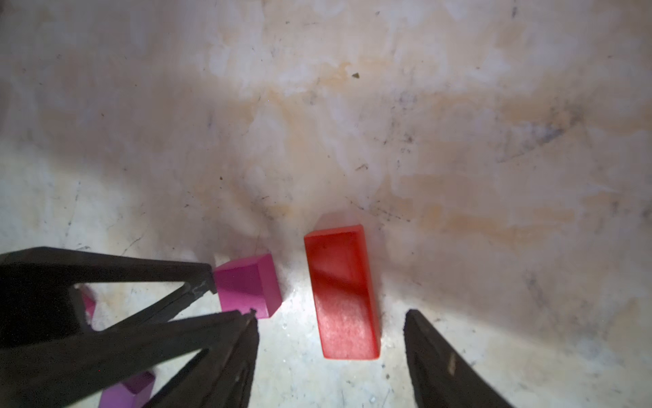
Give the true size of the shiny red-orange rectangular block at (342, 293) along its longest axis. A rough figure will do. ~6 centimetres
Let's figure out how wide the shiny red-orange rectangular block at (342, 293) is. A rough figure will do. ~3 centimetres
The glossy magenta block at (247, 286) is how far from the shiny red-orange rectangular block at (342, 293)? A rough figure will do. ~5 centimetres
